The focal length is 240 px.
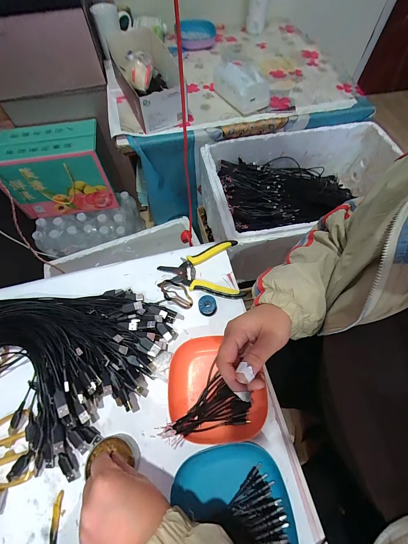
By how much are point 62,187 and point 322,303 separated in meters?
0.827

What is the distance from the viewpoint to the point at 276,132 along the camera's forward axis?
0.672 metres

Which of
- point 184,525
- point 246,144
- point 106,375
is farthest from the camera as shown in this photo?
point 246,144

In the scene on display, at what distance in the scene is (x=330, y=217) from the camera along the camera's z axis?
38.6 centimetres

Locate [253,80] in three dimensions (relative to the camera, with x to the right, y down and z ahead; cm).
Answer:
(12.2, -47.5, 60.4)

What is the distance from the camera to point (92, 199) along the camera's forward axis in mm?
848

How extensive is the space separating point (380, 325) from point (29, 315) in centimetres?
47.4

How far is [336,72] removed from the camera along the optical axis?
81.4 cm

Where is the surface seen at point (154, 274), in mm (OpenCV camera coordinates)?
(-94, 5, 468)

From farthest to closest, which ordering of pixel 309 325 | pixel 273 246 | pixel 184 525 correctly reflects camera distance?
pixel 273 246, pixel 309 325, pixel 184 525

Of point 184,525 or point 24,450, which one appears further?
point 24,450

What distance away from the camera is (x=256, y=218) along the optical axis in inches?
22.33

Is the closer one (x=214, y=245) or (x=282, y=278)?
(x=282, y=278)

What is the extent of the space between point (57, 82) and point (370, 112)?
881 mm

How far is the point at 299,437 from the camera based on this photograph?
0.681 m

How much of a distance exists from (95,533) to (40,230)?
91.0 cm

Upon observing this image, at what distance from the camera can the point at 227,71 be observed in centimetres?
62.8

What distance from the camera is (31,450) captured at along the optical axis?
12.96 inches

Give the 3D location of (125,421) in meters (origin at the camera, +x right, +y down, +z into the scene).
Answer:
(-0.115, 0.219, 0.357)

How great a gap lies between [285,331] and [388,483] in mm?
149

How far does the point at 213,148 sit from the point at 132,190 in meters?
0.461

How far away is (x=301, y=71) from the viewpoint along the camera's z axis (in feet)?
2.442

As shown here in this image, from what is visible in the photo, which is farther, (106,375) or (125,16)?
(125,16)
